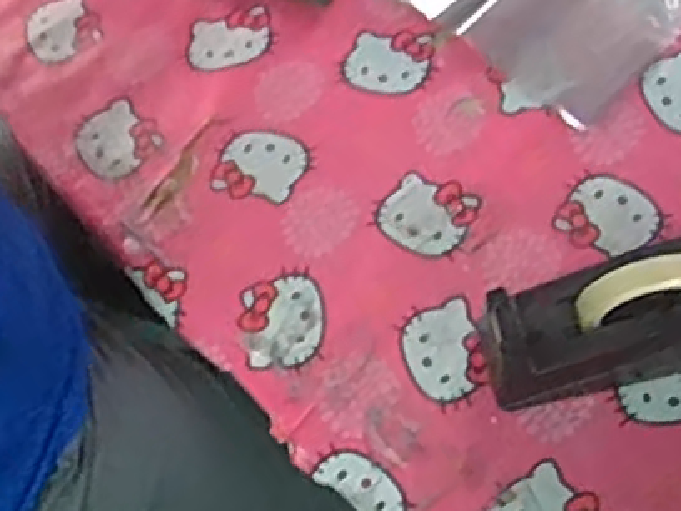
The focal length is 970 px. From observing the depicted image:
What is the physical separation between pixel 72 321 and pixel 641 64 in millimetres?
562

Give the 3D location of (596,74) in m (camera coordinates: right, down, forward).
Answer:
(0.240, -0.170, 0.894)

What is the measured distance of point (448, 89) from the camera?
35.33 inches

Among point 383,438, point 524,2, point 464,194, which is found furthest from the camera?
point 524,2

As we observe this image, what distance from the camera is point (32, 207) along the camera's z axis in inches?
39.59

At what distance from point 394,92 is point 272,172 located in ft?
0.46

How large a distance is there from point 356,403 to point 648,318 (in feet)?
0.79

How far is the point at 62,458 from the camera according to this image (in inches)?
30.89

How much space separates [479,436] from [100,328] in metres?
0.35

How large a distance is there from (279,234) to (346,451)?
21.0 cm

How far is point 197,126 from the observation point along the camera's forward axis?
3.044 feet

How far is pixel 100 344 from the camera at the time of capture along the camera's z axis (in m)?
0.86

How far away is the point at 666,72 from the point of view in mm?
882

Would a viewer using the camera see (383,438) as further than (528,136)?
No

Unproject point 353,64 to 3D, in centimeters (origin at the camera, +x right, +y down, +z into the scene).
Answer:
(1.2, -18.5, 93.7)

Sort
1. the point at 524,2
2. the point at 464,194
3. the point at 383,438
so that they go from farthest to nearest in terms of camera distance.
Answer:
the point at 524,2 > the point at 464,194 > the point at 383,438

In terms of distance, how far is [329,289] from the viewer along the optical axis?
828 millimetres

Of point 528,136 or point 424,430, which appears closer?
point 424,430

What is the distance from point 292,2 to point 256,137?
16.6 centimetres

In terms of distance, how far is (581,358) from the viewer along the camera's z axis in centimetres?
69.6

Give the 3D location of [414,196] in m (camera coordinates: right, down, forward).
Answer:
(0.066, -0.053, 0.855)

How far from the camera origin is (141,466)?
821 mm

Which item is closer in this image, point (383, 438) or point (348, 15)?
point (383, 438)
